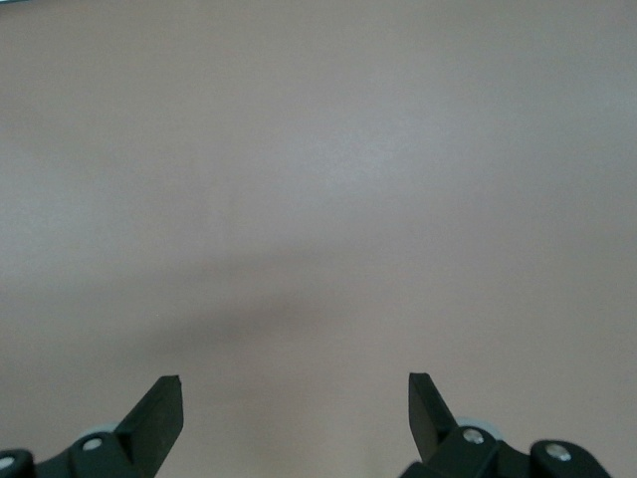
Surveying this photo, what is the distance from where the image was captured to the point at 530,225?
621 mm

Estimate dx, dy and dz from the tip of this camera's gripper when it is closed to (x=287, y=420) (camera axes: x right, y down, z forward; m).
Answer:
(-0.047, 0.247, 0.490)

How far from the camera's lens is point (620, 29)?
589mm

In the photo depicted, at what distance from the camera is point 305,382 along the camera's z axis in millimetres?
647

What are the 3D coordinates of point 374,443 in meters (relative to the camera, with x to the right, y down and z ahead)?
(0.093, 0.350, 0.660)

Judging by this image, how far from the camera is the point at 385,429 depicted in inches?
25.88

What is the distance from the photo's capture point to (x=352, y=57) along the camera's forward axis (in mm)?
591

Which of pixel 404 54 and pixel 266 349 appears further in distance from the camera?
pixel 266 349

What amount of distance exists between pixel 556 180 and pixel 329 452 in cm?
59.0

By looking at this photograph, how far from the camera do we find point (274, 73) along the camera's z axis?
0.593m

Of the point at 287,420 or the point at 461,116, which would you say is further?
the point at 287,420

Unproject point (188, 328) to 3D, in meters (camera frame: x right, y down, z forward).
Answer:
(-0.219, 0.145, 0.634)

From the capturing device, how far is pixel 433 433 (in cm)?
11.6

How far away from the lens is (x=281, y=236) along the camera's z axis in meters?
0.620

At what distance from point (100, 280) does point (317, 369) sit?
38.6cm

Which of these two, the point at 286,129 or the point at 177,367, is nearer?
the point at 286,129

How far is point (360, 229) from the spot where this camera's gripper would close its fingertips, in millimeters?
469

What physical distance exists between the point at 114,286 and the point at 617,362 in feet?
2.793

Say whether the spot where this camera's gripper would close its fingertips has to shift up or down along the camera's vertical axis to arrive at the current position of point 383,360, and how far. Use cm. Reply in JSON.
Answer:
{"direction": "down", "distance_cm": 14.2}

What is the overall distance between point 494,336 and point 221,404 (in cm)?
47.3

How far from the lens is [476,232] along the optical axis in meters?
0.622

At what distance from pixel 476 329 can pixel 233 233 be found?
0.430 m

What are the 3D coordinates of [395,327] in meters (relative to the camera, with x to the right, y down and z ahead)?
(0.123, 0.143, 0.637)

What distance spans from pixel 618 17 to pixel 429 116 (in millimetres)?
322

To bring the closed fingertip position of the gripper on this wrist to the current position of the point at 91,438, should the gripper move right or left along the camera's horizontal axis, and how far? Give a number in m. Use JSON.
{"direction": "left", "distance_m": 0.053}
